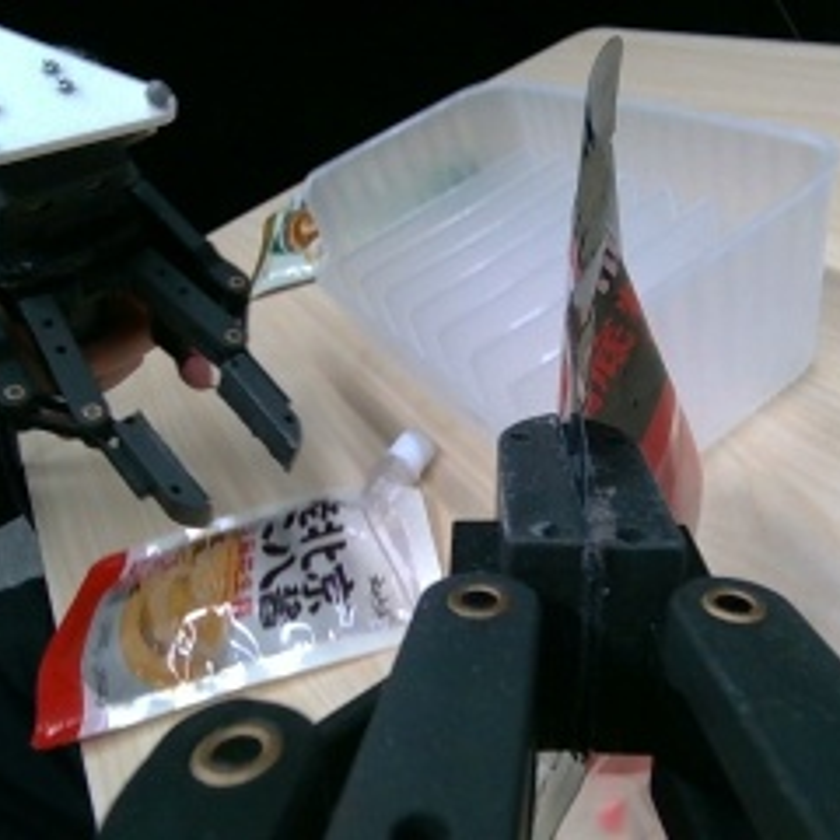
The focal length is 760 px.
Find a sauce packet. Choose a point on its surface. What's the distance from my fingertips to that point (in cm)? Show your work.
Where the fingertips would meet: pixel (545, 464), depth ≈ 11.2 cm
Sauce packet: pixel (260, 596), depth ≈ 28.7 cm
Ahead = object depth − fingertip depth = 28.7 − 11.2 = 17.5 cm
Right of the fingertips ≈ -9.4 cm
Down from the fingertips ≈ 6.0 cm
Straight-line distance = √(ahead² + right² + down²) = √(17.5² + (-9.4)² + 6.0²) = 20.8 cm
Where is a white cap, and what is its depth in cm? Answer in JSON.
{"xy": [411, 446], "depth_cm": 32.6}
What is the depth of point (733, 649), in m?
0.064
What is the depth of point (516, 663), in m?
0.062
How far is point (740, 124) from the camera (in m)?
0.290
